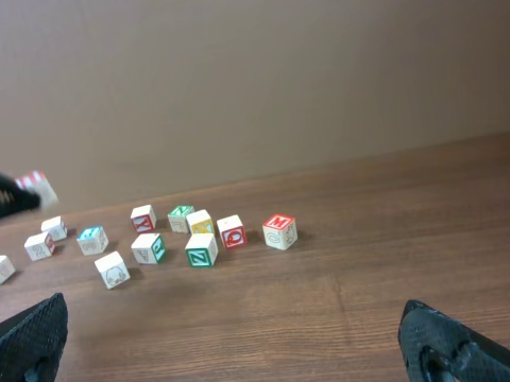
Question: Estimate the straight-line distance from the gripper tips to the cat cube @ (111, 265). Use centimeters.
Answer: approx 36.9 centimetres

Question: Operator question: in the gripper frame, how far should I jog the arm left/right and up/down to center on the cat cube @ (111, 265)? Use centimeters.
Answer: left: 15.4 centimetres, down: 19.1 centimetres

